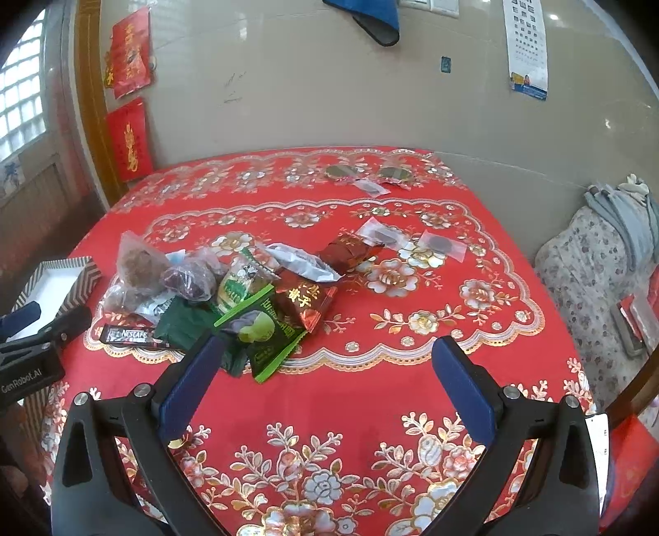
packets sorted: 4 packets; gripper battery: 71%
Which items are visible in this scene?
Snack packets, clear plastic bags, a patterned tablecloth, a striped box, gripper jaws
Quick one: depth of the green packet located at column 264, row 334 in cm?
18.9
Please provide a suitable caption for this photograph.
A robotic gripper faces an assortment of packets on a table with a floral cloth.
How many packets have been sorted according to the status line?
The status line states that 4 packets have been sorted.
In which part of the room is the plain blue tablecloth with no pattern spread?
The tablecloth is not plain blue; it is red with a floral pattern, and it covers the table in the middle of the view.
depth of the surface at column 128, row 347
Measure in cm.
20.2
